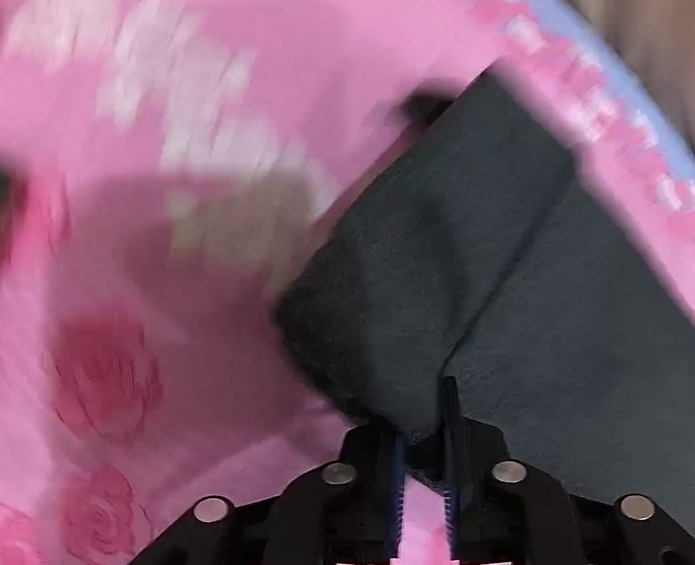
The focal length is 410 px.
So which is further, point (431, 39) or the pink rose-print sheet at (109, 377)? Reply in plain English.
As for point (431, 39) and the pink rose-print sheet at (109, 377), the farther away is point (431, 39).

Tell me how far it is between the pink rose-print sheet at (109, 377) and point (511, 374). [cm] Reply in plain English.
A straight line from the pink rose-print sheet at (109, 377) to point (511, 374) would be 14.4 cm long.

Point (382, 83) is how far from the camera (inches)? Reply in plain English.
Relative to the camera, point (382, 83) sits at a depth of 7.2 in.

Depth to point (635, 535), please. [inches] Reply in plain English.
From where the picture was taken, point (635, 535) is about 1.8 in away.

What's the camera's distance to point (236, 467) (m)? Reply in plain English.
The depth of point (236, 467) is 0.114 m.

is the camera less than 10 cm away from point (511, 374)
no

